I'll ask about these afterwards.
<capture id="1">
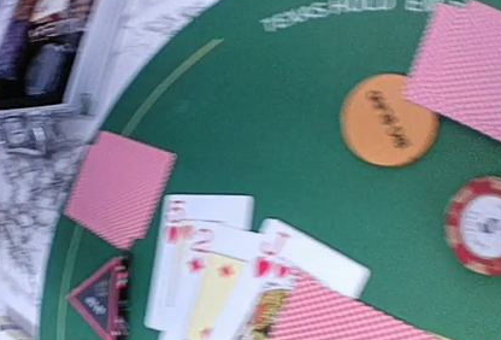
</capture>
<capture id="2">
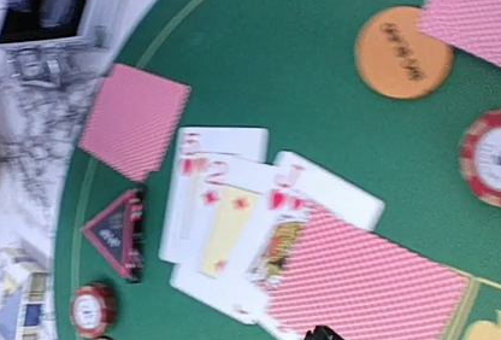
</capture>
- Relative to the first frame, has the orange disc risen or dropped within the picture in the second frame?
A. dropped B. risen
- B
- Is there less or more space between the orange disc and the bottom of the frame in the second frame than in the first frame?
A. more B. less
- A
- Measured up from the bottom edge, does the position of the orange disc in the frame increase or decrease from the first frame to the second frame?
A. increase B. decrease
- A
